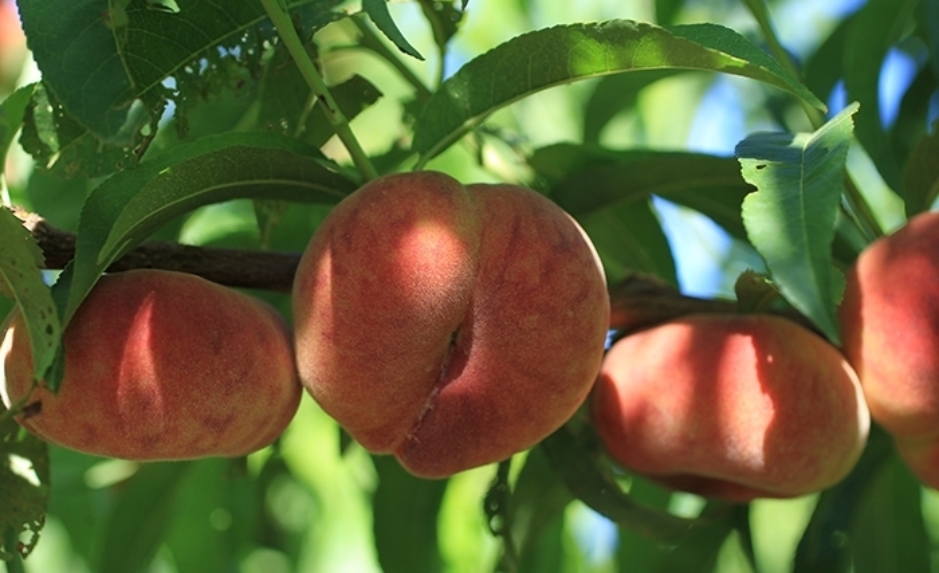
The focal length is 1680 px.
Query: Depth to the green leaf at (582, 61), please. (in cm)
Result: 37.9 cm
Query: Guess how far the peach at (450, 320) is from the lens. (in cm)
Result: 35.8 cm
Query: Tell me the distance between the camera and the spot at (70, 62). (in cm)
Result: 35.3 cm
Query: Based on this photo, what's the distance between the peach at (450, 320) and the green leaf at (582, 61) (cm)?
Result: 6.8 cm
